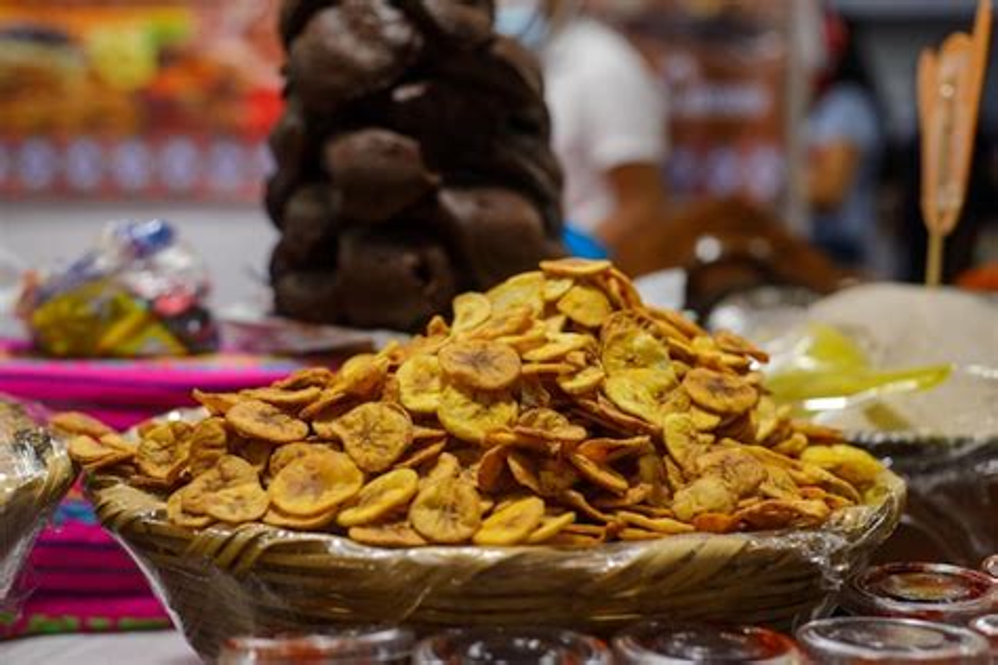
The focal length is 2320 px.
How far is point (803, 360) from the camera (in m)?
1.352
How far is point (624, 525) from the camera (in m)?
1.015
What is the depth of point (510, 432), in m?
1.024
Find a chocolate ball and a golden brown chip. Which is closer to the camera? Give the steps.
Chocolate ball: at (392, 278), depth ≈ 132.7 cm
Golden brown chip: at (316, 485), depth ≈ 101.8 cm
Depths: 101.8 < 132.7
Closer: golden brown chip
